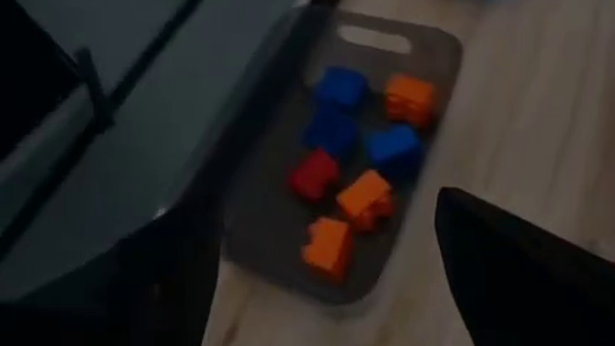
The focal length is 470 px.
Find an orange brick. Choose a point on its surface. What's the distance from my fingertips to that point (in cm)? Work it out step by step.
Where the fingertips would meet: pixel (337, 214), depth: about 11.0 cm
Orange brick: pixel (327, 251), depth: about 29.5 cm
Ahead = object depth - fingertip depth = 29.5 - 11.0 = 18.5 cm
Right of the fingertips: about 1.1 cm
Down from the fingertips: about 5.6 cm
Distance = sqrt(ahead^2 + right^2 + down^2) = sqrt(18.5^2 + 1.1^2 + 5.6^2) = 19.4 cm
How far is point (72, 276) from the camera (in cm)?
6.5
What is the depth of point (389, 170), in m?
0.33
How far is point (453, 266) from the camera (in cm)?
9.7
